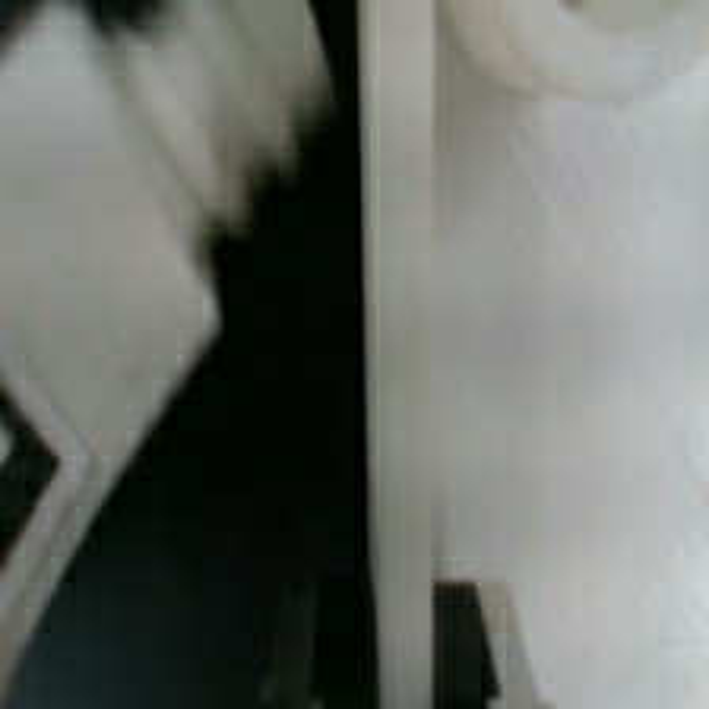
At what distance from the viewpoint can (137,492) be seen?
0.319 feet

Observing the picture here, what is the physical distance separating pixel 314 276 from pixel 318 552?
0.108ft

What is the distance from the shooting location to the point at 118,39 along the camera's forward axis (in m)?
0.091

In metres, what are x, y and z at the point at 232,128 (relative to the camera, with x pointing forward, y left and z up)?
(0.096, 0.024, 0.024)

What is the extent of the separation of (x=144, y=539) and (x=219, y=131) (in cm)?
4.7

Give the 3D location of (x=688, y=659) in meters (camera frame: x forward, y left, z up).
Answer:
(0.131, -0.086, -0.046)

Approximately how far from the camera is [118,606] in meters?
0.098

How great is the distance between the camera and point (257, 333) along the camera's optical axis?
100 mm

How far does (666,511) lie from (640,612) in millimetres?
16

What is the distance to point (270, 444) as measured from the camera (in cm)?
10.3

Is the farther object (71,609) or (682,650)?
(682,650)

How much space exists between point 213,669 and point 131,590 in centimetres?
1.9

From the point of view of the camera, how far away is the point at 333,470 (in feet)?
0.343

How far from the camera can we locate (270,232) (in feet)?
0.326

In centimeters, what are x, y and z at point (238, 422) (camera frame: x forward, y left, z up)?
(10.1, 2.4, -0.8)

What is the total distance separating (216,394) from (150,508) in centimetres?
1.8

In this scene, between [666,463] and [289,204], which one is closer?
[289,204]

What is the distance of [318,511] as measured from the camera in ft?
0.345

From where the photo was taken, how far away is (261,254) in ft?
0.326

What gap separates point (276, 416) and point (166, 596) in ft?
0.097

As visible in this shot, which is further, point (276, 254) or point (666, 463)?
point (666, 463)
